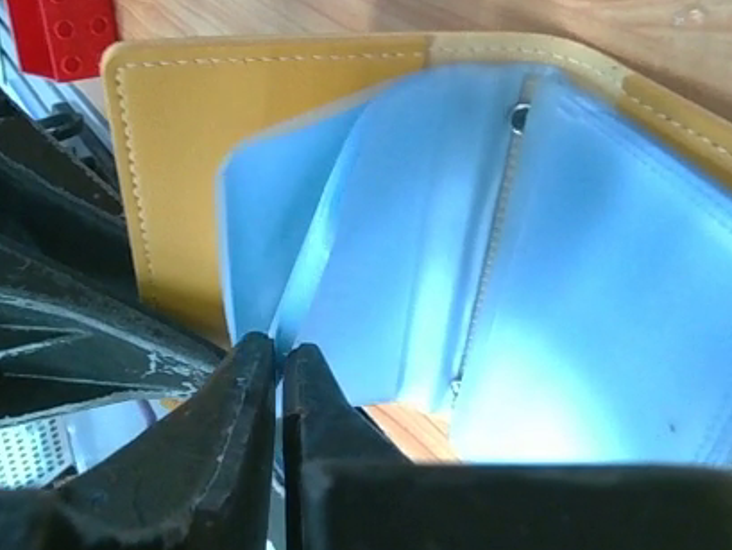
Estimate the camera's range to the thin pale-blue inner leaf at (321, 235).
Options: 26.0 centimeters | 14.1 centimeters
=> 14.1 centimeters
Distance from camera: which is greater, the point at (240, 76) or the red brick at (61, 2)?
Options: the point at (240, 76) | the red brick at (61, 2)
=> the red brick at (61, 2)
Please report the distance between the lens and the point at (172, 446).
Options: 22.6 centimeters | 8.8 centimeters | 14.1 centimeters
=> 8.8 centimeters
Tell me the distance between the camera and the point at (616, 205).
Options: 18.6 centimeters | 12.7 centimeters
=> 12.7 centimeters
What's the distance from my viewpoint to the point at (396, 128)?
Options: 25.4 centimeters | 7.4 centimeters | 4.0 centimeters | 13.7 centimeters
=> 13.7 centimeters
